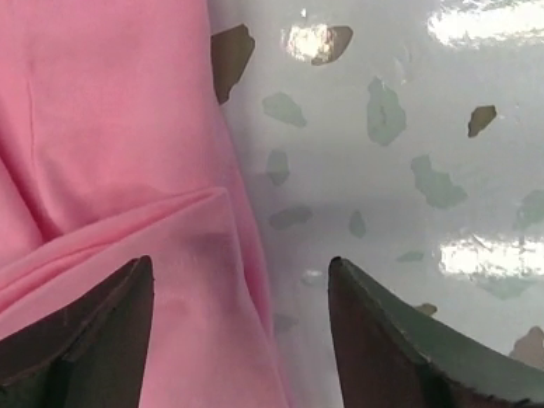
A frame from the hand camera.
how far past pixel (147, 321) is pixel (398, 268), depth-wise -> 3.6 centimeters
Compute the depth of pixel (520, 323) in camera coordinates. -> 17.6 centimeters
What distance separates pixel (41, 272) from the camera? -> 16.6 centimeters
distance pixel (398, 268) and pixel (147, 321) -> 8.1 centimeters
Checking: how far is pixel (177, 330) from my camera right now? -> 17.1 centimeters
